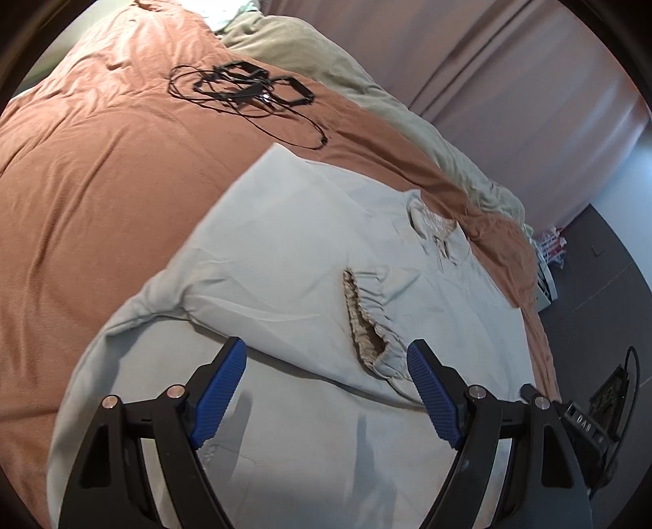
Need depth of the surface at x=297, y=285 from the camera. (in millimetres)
222 mm
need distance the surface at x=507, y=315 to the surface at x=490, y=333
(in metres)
0.144 m
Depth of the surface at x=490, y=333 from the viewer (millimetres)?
367 mm
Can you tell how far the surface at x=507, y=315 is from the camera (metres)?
0.450 m
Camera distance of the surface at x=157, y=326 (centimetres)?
14.0 cm
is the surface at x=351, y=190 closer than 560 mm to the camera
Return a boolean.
True
